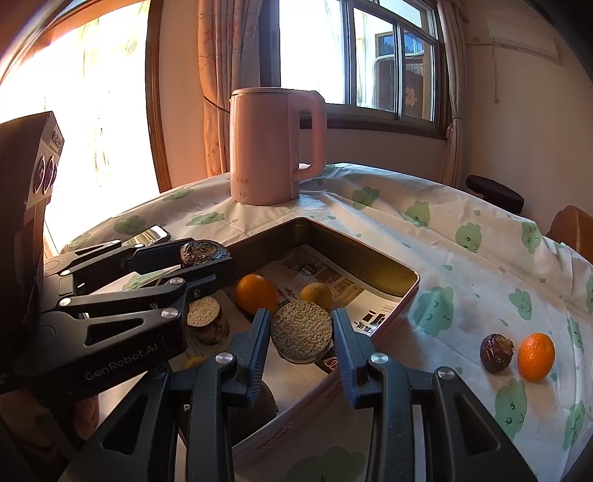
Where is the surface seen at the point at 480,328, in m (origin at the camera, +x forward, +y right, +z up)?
(0.161, 0.177, -0.071)

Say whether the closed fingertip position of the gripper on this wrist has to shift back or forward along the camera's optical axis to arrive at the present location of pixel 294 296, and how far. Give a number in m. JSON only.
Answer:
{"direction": "forward", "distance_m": 0.085}

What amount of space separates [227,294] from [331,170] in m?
0.329

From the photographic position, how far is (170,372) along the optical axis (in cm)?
6.8

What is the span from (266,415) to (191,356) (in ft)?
0.302

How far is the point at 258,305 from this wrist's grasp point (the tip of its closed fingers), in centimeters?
6.2

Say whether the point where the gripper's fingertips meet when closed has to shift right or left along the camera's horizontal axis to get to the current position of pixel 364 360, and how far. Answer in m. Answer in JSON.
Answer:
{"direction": "right", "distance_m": 0.023}

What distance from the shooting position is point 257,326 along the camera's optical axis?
0.329 feet

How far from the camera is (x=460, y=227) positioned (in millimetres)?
281

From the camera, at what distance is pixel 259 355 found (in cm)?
8.4

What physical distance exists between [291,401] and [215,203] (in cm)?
38.7

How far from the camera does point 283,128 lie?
33.8cm

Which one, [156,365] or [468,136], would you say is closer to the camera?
[156,365]

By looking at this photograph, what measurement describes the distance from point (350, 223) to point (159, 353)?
303 millimetres

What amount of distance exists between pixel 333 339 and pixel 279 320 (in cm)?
3.0

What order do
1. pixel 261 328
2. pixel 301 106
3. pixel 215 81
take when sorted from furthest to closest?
pixel 215 81, pixel 301 106, pixel 261 328

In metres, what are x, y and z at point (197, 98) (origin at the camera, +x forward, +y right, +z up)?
(0.746, -0.442, 0.683)

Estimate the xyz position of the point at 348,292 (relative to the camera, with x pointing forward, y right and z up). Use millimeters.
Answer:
(215, 48, -36)

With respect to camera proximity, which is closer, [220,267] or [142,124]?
[220,267]

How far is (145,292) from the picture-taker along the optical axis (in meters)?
0.086

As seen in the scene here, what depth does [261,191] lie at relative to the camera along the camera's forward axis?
390 millimetres

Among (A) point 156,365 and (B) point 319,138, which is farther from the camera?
(B) point 319,138

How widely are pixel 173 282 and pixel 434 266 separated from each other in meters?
0.264

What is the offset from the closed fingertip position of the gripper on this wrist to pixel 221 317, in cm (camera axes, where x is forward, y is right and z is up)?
(3.5, -6.1, -1.1)

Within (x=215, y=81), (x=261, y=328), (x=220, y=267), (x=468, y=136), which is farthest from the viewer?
(x=468, y=136)

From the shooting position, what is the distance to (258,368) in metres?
0.079

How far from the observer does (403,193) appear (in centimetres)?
34.3
